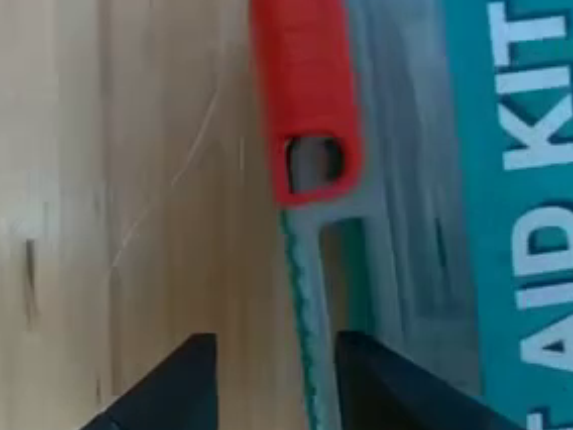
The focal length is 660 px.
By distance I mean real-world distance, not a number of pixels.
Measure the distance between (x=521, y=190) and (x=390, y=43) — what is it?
1.12 inches

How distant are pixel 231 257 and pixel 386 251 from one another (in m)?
0.043

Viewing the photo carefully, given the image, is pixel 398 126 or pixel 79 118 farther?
pixel 79 118

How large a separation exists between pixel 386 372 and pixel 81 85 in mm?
85

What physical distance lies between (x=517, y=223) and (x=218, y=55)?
7.0cm

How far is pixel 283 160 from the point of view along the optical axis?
10.5 centimetres

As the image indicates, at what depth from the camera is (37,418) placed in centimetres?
13.2

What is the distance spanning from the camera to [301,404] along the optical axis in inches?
5.57

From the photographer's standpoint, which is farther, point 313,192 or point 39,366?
point 39,366

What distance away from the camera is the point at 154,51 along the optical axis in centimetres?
13.4

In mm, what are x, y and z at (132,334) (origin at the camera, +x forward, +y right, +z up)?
(135, -33, -25)

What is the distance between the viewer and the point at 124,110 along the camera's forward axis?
0.133 m

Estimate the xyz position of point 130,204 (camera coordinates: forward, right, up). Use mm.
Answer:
(134, -33, 2)

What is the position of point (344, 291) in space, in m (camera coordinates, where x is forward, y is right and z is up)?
(0.108, 0.009, -0.013)

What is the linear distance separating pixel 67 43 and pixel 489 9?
0.266ft

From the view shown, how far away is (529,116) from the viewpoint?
0.312 ft

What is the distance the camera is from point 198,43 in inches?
5.32

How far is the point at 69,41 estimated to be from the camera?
0.131 meters

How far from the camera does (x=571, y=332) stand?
0.316 feet

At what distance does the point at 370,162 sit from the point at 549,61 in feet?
0.092

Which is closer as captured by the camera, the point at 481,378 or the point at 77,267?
the point at 481,378
